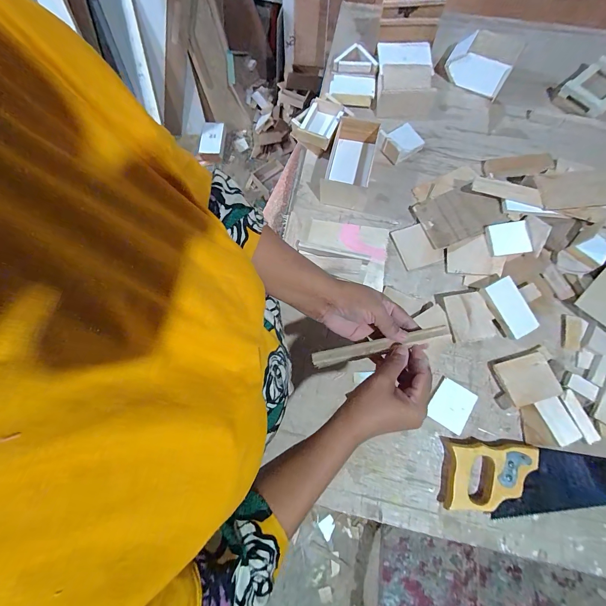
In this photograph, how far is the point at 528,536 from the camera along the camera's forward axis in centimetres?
44.8

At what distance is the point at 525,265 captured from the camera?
1.799 feet

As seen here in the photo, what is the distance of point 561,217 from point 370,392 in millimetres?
523

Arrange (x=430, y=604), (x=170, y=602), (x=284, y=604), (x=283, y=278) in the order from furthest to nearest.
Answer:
(x=284, y=604)
(x=430, y=604)
(x=283, y=278)
(x=170, y=602)

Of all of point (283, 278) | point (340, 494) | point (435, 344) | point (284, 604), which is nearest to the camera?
point (283, 278)

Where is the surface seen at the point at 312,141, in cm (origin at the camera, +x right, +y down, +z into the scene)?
(1.9, -32.7, 59.8)

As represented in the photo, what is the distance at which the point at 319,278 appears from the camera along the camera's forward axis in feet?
1.177

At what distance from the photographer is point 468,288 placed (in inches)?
21.59

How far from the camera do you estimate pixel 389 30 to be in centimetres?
65.2

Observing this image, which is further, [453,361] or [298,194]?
[298,194]

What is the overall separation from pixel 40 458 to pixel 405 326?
0.354 m

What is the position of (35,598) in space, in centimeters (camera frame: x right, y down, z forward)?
(-11.2, 12.4, 12.4)

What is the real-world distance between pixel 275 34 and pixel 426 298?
1.439m

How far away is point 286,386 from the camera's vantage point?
369 millimetres

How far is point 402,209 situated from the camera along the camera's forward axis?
60.0 centimetres

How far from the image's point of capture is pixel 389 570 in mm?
905

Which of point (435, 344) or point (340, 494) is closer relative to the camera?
point (340, 494)

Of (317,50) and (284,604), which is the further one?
(317,50)

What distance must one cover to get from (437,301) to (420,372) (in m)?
0.240

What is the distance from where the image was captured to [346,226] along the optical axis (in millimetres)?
593

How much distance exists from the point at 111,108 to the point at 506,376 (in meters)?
0.611

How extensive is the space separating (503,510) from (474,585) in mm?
721

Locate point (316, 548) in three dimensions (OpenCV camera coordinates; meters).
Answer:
(0.047, 0.854, 1.032)
